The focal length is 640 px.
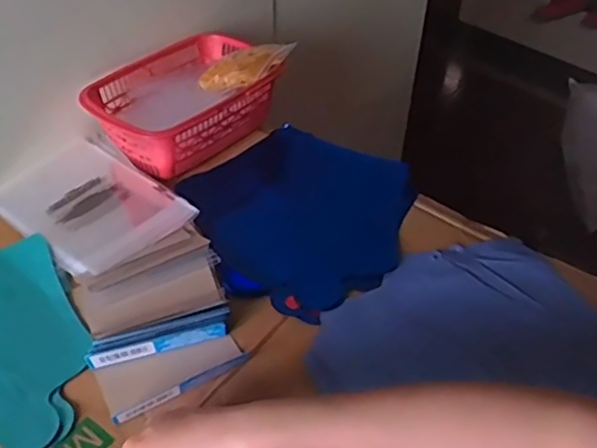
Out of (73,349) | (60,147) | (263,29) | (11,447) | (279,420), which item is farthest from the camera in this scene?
(263,29)

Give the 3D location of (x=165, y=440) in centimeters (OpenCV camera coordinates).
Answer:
(-8.6, 14.0, 41.4)

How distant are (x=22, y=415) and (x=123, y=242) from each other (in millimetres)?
185

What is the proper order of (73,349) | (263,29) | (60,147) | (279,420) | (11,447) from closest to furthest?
(279,420) → (11,447) → (73,349) → (60,147) → (263,29)

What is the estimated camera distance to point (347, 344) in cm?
56.0

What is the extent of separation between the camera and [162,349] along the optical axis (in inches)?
21.40

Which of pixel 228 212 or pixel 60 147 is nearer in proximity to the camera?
pixel 228 212

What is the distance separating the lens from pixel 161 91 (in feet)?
2.60

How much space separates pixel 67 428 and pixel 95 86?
0.39m

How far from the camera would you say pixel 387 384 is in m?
0.54

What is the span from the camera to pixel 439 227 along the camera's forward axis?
0.69 meters

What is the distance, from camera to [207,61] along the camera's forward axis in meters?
0.83

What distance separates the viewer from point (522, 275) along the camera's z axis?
64.4 cm

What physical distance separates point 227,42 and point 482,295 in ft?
1.47

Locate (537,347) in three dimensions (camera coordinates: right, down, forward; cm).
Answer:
(22.1, 11.4, 58.9)

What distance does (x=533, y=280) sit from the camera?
640mm

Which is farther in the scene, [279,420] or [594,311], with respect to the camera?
[594,311]

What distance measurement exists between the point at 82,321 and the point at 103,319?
2.2 centimetres

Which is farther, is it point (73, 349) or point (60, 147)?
point (60, 147)

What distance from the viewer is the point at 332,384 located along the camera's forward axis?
52.2 centimetres

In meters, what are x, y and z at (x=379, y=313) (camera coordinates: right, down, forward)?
(0.075, 0.083, 0.593)

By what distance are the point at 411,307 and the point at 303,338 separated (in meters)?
0.11

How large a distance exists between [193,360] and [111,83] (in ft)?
1.20
